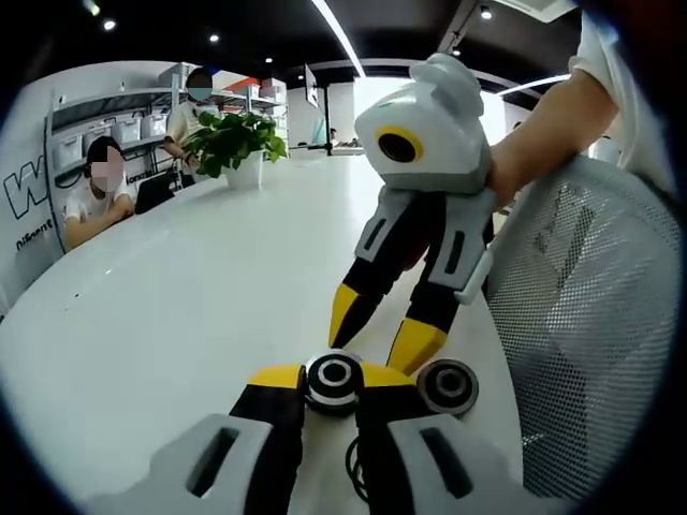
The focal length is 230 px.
> Depth estimate for the metal wheel seen at column 334, row 377, please.
4.8 inches
> Please tell me the depth of the point at column 254, row 191 as seen from the camera.
25.8 inches
> Tell me the distance between the metal wheel seen at column 334, row 377 and the point at column 402, row 327.
1.9 inches
> What's the range from the camera to the point at column 267, row 267?
10.4 inches
> The point at column 371, row 249 or the point at column 295, row 138: which one is farther away from the camera?
The point at column 295, row 138
> Estimate depth: the point at column 276, row 205.
19.6 inches
> For this image, determine the depth of the point at column 402, row 327.
4.8 inches
